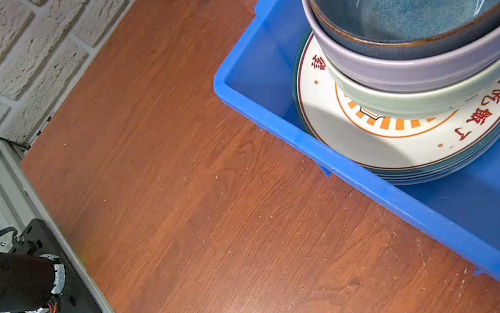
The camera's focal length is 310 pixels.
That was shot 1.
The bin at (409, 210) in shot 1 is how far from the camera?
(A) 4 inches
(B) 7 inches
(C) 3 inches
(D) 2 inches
(B)

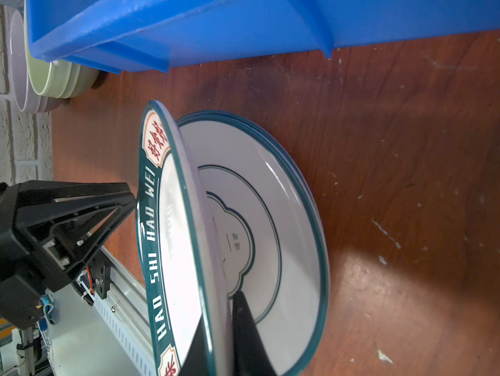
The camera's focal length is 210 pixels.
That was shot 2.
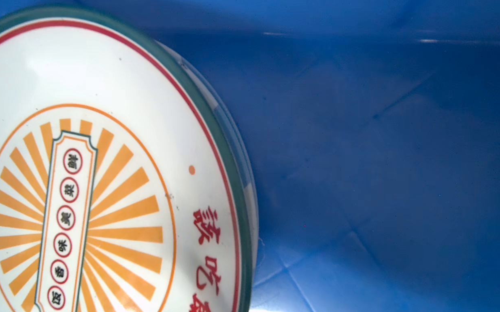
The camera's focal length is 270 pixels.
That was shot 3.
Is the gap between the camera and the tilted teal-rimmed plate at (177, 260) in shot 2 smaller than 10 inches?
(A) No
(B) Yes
(B)

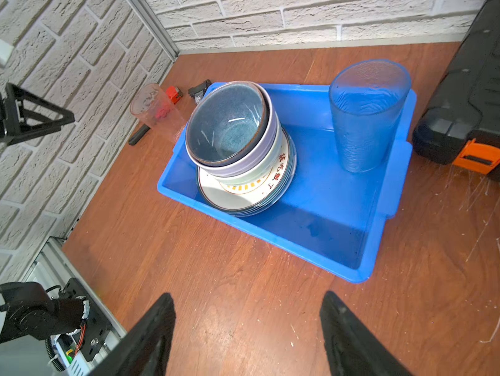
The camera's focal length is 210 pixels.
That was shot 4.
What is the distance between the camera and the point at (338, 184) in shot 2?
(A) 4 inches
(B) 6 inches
(B)

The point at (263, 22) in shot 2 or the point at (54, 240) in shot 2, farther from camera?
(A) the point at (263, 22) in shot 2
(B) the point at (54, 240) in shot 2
(B)

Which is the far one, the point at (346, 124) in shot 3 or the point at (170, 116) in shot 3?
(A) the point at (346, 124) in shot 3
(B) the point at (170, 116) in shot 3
(A)

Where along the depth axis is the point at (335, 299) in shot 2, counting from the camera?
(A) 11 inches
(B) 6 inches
(B)

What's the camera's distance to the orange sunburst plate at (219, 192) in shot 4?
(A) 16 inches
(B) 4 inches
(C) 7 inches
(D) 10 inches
(A)

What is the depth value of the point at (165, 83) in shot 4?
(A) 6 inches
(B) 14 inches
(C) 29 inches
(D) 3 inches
(C)

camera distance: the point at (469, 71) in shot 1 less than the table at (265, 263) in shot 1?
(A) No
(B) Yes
(B)

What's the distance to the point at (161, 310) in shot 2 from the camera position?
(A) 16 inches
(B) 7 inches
(B)

